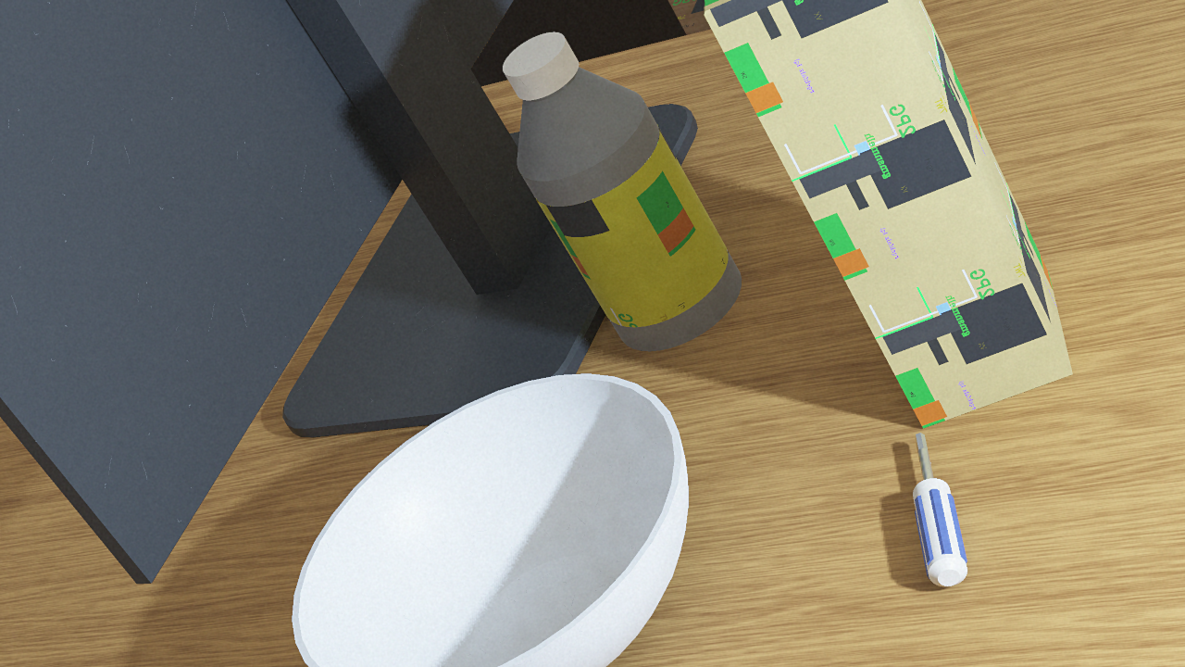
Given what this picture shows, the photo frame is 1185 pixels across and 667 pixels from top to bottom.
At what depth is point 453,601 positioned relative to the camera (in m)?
0.982

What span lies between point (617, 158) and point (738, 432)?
127 mm

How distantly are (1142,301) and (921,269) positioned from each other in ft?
0.338

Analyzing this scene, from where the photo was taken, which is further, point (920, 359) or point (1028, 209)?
point (1028, 209)

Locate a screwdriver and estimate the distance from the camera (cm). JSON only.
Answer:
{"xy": [938, 525], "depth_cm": 86.9}

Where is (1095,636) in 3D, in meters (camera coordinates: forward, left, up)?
(0.813, -0.172, -0.104)

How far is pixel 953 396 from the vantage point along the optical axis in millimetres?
928

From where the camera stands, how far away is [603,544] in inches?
38.18

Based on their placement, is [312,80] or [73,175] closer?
[73,175]

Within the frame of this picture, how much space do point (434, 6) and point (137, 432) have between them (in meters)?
0.300

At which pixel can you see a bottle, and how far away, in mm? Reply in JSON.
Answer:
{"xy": [618, 199], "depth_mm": 1018}

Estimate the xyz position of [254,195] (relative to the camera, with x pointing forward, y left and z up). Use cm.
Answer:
(103.3, 14.7, 6.0)

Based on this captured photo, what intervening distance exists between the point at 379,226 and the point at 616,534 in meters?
0.362

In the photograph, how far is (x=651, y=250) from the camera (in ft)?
3.390

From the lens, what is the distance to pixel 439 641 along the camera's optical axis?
3.176 ft

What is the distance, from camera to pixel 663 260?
1037mm

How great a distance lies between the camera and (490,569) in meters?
0.990

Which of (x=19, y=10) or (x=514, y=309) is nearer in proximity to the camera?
(x=19, y=10)

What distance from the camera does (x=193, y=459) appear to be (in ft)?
3.229
